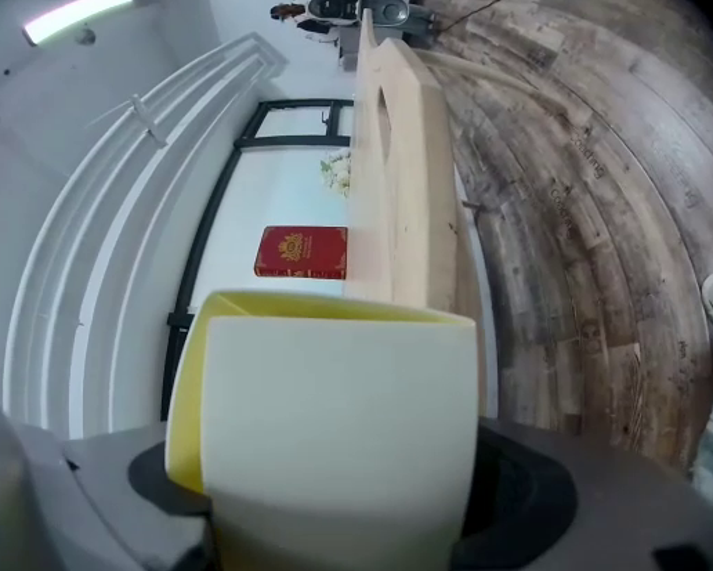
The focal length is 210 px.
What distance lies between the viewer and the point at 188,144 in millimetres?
1203

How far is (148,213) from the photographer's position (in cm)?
94.0

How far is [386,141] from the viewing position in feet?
0.573

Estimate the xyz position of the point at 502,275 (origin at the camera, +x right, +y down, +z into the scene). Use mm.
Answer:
(705, -60, 926)

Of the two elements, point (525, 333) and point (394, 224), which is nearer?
point (394, 224)

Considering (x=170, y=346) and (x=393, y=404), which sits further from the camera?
(x=170, y=346)

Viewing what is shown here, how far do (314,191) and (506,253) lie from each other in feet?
4.237

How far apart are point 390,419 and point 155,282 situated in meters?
1.381

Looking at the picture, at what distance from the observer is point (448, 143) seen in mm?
88

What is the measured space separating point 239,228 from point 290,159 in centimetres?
78.5

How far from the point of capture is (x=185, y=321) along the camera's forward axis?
3.144ft

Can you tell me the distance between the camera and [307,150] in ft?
5.525

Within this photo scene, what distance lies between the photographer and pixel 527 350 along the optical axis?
0.718 metres

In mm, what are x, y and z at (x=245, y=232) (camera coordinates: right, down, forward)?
(-756, -379, 1316)

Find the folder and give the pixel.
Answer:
(330, 411)

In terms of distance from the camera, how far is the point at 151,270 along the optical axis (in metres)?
0.831

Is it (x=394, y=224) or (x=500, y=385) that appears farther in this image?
(x=500, y=385)

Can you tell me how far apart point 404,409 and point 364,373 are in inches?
0.69
